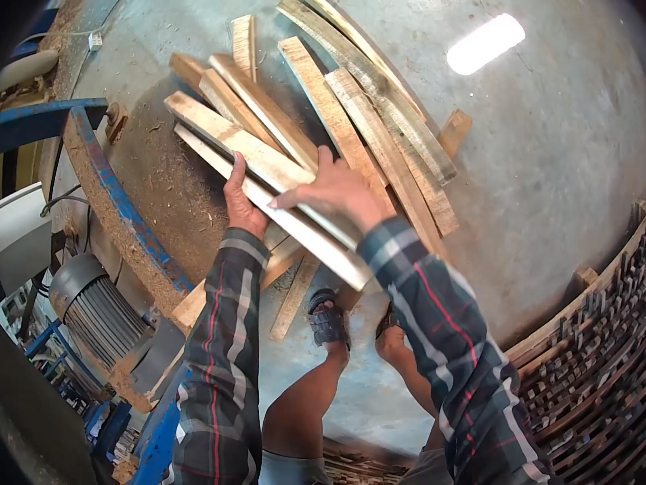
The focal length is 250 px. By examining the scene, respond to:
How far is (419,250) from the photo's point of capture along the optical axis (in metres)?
0.269

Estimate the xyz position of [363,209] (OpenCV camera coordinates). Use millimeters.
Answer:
(45, -37, 275)

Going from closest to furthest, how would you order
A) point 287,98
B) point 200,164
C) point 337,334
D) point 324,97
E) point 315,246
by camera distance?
point 315,246, point 324,97, point 287,98, point 200,164, point 337,334

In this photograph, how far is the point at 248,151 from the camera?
0.373 m

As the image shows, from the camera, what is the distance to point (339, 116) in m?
0.439

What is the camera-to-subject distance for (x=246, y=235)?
0.361m

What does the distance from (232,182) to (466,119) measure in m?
0.492

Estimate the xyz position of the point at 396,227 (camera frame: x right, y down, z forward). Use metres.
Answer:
(0.080, -0.017, 0.263)

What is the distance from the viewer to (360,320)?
0.714m

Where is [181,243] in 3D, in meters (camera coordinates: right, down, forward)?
(-0.432, -0.001, 0.669)

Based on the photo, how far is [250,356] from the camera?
276 mm

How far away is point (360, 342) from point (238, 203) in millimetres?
595

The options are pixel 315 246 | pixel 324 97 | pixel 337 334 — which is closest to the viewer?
pixel 315 246

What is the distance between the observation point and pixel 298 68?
41.0 centimetres

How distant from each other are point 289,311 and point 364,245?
0.476 meters

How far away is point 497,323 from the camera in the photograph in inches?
25.09

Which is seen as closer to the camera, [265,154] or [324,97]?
[265,154]

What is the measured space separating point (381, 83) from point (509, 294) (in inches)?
26.95

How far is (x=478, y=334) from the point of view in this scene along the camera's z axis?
0.645 feet

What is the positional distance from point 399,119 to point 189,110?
425 millimetres

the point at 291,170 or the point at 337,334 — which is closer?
the point at 291,170

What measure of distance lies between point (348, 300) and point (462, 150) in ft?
1.511

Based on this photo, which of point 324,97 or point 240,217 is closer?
point 240,217
